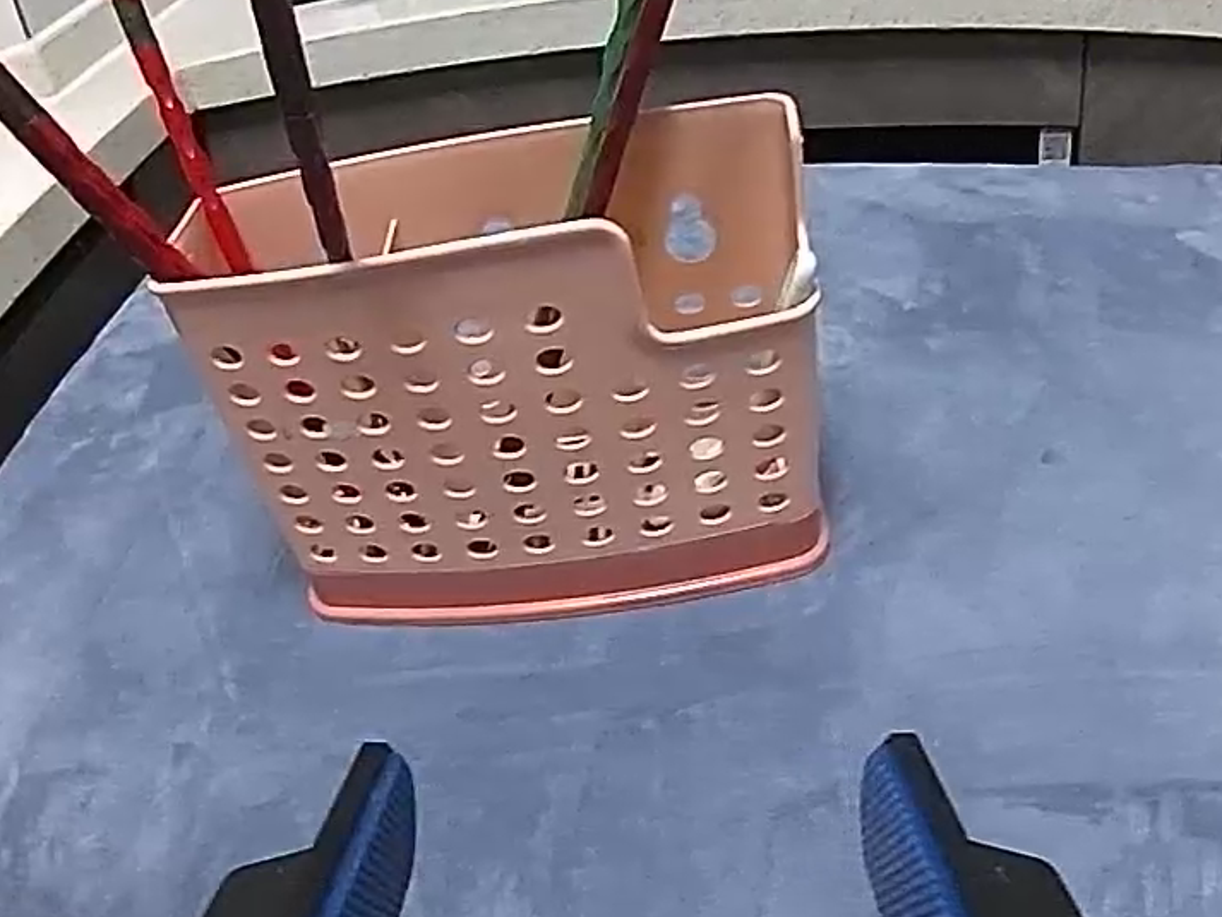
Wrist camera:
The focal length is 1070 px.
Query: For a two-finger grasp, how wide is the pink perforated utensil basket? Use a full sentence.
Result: The pink perforated utensil basket has a width of 178 mm.
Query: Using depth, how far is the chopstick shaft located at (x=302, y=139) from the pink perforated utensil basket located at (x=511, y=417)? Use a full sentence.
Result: As the crow flies, the chopstick shaft located at (x=302, y=139) to the pink perforated utensil basket located at (x=511, y=417) is 107 mm.
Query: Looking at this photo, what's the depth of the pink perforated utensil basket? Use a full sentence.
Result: In this image, the depth of the pink perforated utensil basket is roughly 303 mm.
